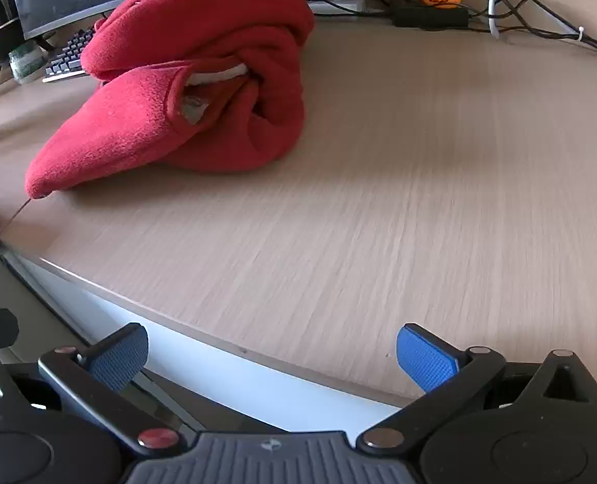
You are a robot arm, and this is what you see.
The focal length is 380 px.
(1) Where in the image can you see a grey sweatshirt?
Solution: No grey sweatshirt in view
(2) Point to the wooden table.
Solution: (420,197)
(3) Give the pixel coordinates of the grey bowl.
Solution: No grey bowl visible
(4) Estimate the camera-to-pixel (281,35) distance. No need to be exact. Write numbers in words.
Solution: Twenty-nine centimetres
